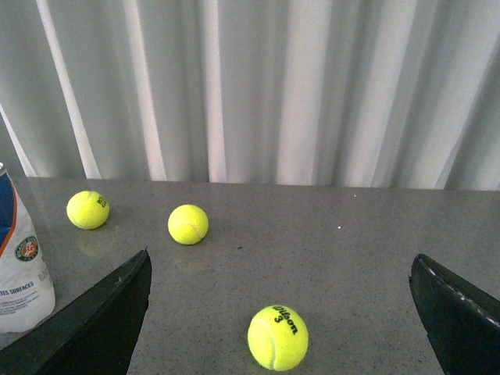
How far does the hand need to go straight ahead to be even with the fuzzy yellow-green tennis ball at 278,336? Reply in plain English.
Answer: The gripper's remaining advance to be level with the fuzzy yellow-green tennis ball at 278,336 is 129 millimeters.
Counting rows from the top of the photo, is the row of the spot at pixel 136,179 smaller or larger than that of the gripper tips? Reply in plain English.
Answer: The row number is smaller for the spot at pixel 136,179.
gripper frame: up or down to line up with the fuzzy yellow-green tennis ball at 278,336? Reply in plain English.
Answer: For pointing at the fuzzy yellow-green tennis ball at 278,336, the required vertical shift in the gripper frame is down.
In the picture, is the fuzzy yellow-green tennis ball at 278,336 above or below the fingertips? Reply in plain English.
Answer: The fuzzy yellow-green tennis ball at 278,336 appears below the fingertips in the picture.
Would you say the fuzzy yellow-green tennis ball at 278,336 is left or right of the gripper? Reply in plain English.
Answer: To line up with the fuzzy yellow-green tennis ball at 278,336, the gripper must shift right.
